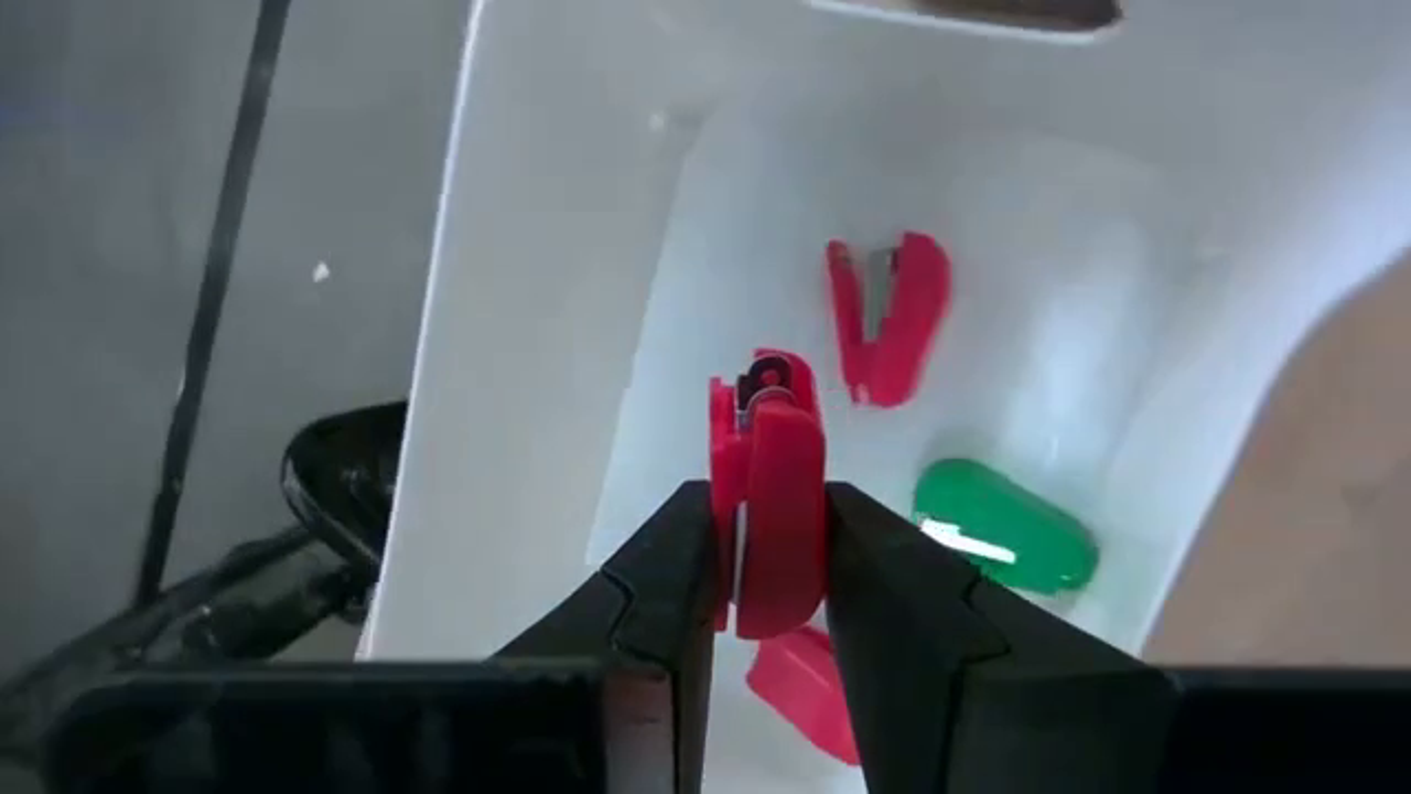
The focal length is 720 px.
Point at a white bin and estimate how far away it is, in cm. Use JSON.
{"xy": [1149, 168], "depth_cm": 15.6}
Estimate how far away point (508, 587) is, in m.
0.185
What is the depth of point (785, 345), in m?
0.190
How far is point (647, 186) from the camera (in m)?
0.191
